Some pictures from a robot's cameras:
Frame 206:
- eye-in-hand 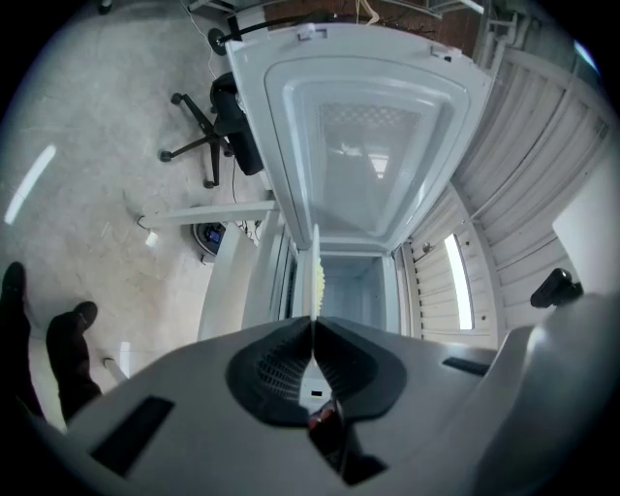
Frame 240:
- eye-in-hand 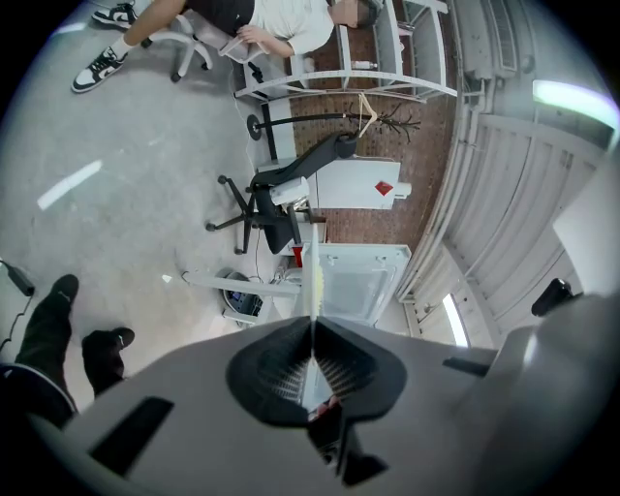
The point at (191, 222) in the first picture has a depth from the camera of 15.2 in.
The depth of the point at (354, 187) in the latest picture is 51.9 in.
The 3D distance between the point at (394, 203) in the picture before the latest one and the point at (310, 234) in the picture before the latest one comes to 6.0 in.
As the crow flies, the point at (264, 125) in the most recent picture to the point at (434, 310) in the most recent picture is 145.4 in.
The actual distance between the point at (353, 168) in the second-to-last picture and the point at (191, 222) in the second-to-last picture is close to 19.3 in.
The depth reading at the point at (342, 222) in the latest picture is 87.5 in.
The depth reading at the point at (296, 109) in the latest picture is 50.8 in.
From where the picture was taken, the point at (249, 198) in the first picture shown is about 53.0 in away.
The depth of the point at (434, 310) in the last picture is 79.6 in.
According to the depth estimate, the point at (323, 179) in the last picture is 51.7 in from the camera.
